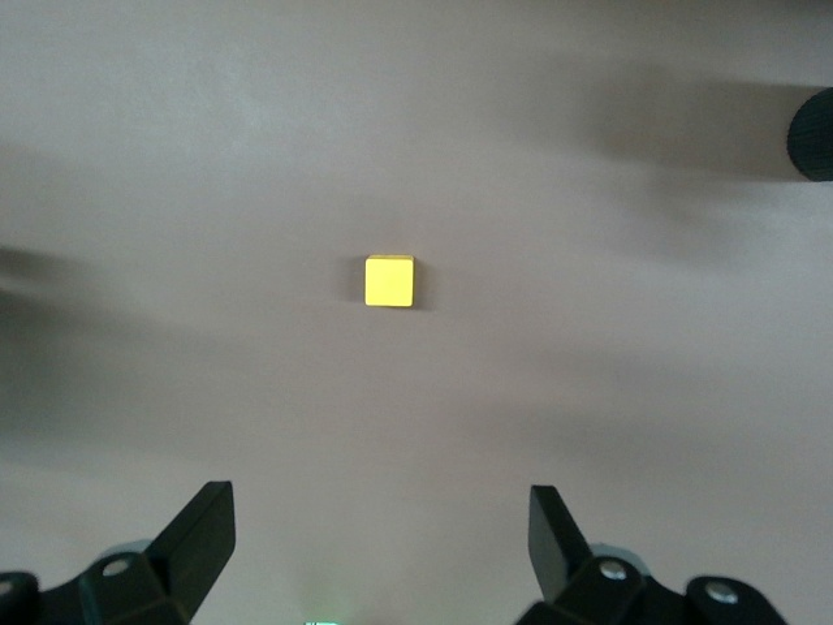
the yellow block height off gripper centerline, wrist view (centimetres; count down as positive): -5.9
the yellow block camera depth (centimetres): 52.8
